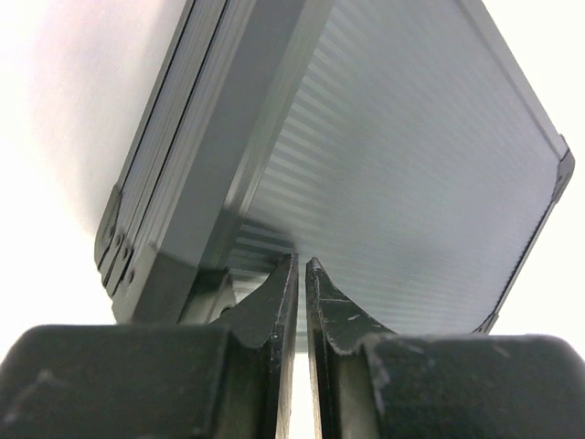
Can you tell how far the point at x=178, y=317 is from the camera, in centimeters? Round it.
12 centimeters.

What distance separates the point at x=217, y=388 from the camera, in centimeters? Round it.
3 centimeters.

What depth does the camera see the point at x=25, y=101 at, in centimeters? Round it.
16 centimeters.

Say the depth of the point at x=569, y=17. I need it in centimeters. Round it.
39 centimeters.

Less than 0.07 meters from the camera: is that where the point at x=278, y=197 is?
No.

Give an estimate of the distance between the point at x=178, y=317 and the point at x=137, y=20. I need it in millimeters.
142 millimeters.

